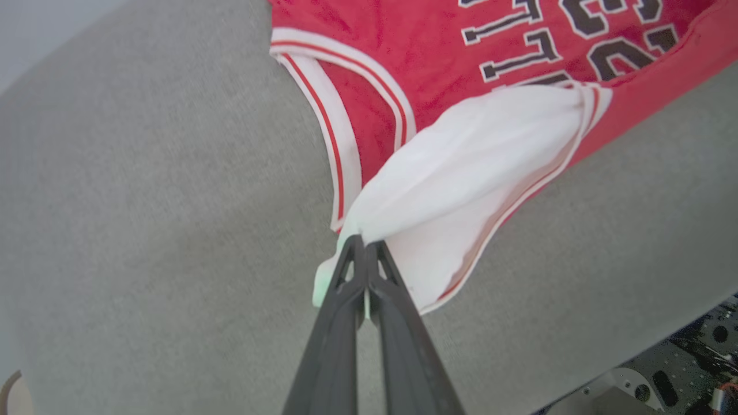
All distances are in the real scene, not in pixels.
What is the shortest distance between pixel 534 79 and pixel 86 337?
1.388 feet

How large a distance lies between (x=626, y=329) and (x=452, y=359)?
135 mm

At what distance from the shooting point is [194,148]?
0.784 ft

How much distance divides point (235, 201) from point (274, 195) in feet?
0.110

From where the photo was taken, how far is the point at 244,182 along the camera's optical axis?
22.9cm

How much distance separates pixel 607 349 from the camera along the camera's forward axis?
8.01 inches

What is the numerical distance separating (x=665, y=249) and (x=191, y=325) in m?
0.371

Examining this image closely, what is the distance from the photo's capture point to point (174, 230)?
230mm

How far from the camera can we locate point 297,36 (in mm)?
223

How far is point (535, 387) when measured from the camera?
206mm

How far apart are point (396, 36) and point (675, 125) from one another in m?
0.224

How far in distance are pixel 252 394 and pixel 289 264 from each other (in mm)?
104

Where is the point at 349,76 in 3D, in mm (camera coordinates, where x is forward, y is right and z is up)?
(220, -14, 95)

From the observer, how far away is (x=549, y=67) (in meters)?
0.208

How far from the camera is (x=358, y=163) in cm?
21.5

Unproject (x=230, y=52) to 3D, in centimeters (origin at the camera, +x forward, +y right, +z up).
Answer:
(24.8, -12.2, 12.9)

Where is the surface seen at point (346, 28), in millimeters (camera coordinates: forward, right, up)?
(222, -16, 134)

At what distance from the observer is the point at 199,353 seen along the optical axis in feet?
0.705
